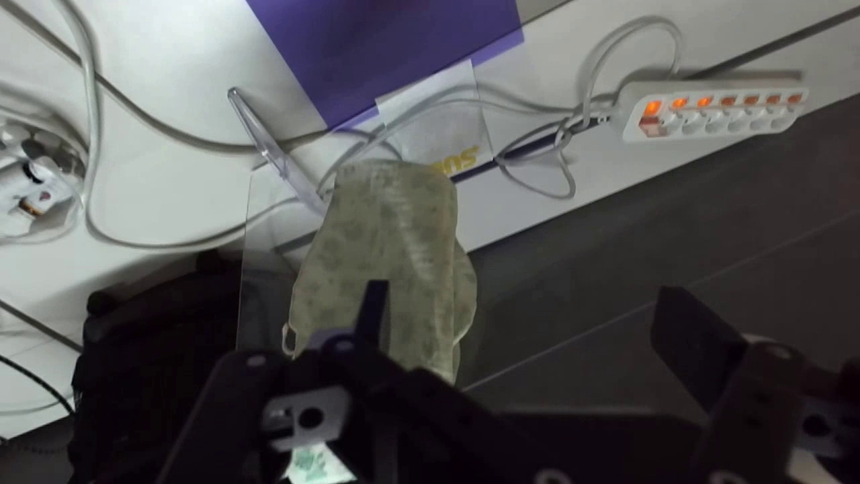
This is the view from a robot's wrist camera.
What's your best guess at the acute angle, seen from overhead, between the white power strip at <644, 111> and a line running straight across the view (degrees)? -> 6
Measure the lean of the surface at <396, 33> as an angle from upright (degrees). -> 89
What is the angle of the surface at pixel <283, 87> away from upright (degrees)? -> 90
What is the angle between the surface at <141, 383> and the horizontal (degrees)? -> 64
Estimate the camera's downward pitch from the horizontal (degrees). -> 43
